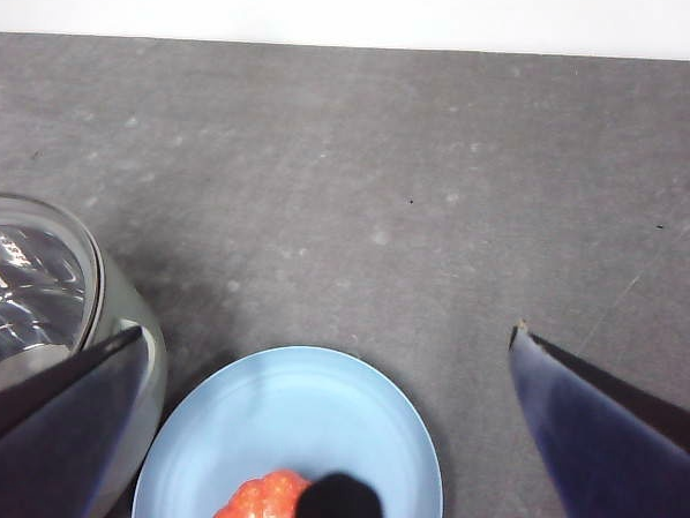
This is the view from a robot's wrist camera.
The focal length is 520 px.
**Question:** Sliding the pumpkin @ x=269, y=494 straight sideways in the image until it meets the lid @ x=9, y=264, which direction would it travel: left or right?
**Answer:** left

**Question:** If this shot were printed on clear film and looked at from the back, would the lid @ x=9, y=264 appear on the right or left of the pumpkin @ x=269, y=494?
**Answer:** right

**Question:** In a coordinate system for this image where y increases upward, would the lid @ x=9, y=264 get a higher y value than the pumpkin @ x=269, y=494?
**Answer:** yes

